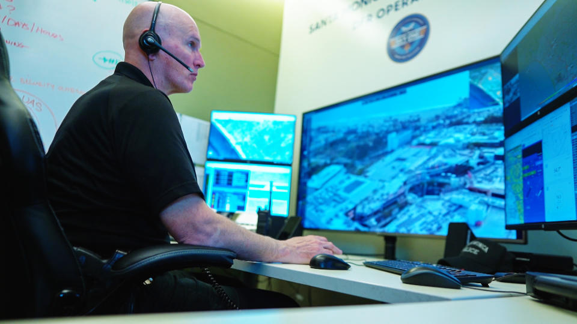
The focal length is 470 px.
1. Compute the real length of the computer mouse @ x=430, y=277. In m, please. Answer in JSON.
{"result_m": 0.12}
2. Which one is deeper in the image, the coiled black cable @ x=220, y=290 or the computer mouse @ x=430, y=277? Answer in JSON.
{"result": "coiled black cable"}
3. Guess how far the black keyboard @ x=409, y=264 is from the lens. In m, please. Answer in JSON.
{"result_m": 1.22}
